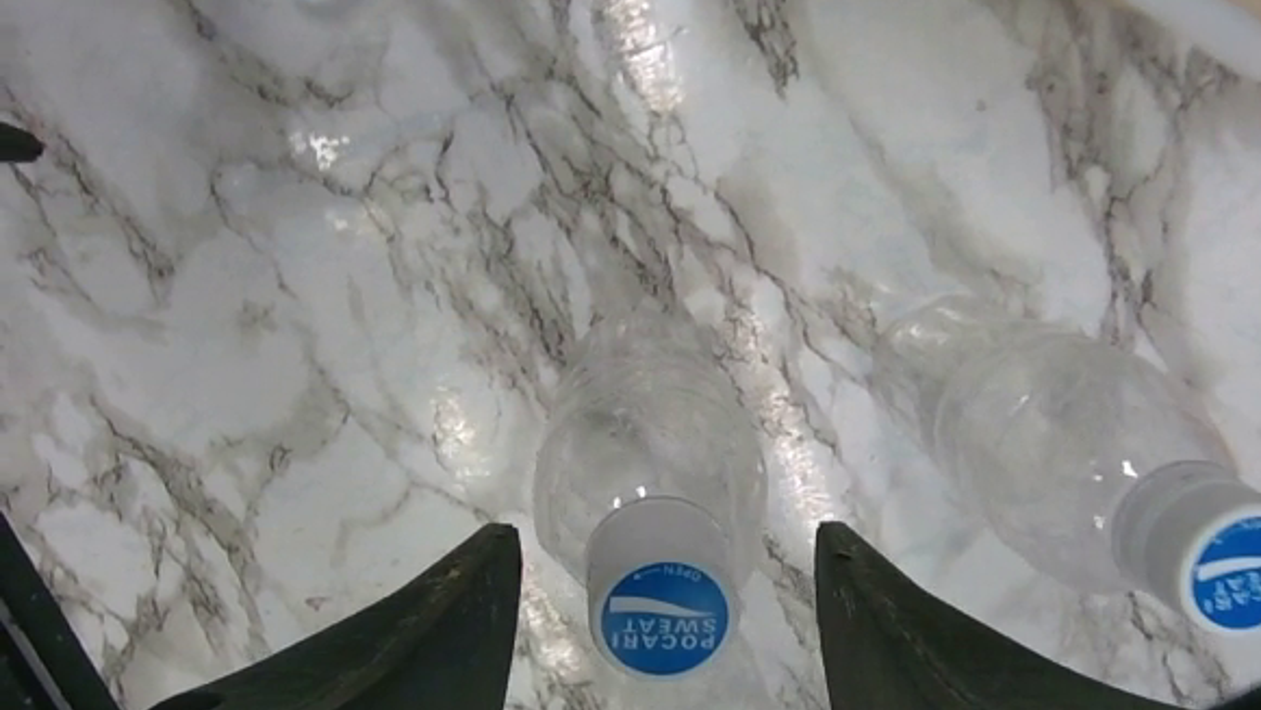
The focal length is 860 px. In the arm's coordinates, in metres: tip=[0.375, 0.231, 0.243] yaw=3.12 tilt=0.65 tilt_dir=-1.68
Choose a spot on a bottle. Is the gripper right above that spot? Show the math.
Bottle: pixel (1077, 450)
Where the gripper would land: (661, 493)
Gap right in the image ≈ 0.103 m
Gap up in the image ≈ 0.000 m
Image right, in the arm's axes = (cos(yaw), sin(yaw)) = (cos(3.12), sin(3.12)) = (-1.000, 0.022)
Image up, in the arm's axes = (-sin(yaw), cos(yaw)) = (-0.022, -1.000)
Move = gap right × image right + gap up × image up = 0.103 × (-1.000, 0.022) + 0.000 × (-0.022, -1.000) = (-0.103, 0.002) m
New position = tip + move = (0.375, 0.231) + (-0.103, 0.002) = (0.272, 0.233) m
Length of the move = √((-0.103)² + 0.002²) = 0.103 m
Lined up (within 0.02 m)? 0.103 ≥ 0.02, so no
